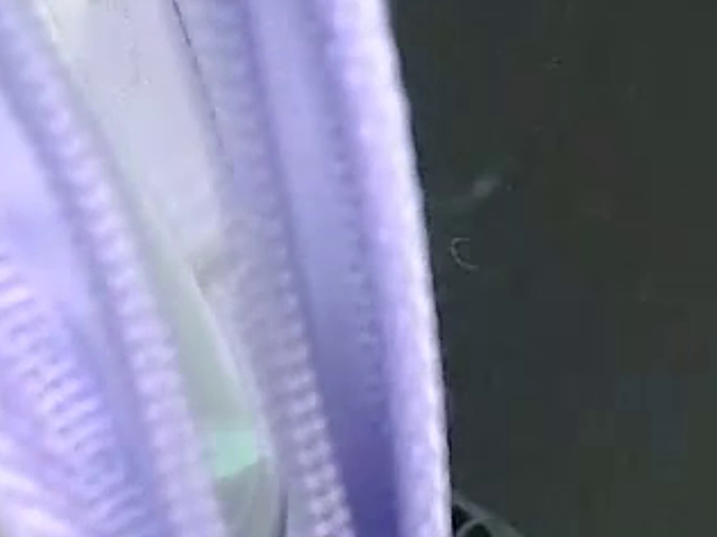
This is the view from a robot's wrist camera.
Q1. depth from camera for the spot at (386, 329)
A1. approximately 8.7 cm

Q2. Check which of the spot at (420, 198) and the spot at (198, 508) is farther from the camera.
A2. the spot at (420, 198)

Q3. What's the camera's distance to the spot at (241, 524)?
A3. approximately 9.4 cm

